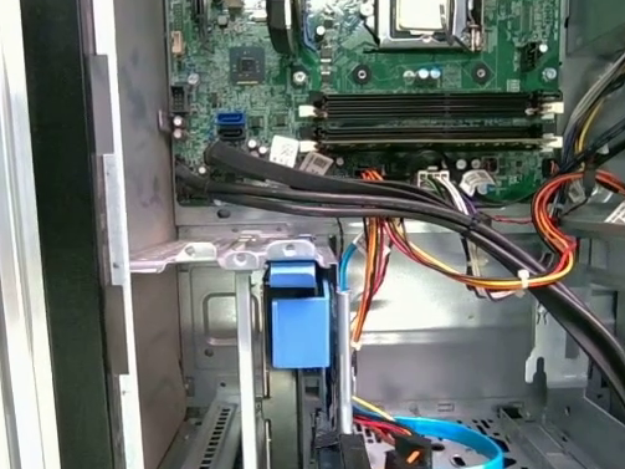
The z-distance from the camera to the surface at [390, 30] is 0.306 m.
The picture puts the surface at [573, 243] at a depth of 0.262 m.
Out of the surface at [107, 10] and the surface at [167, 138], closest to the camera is the surface at [107, 10].
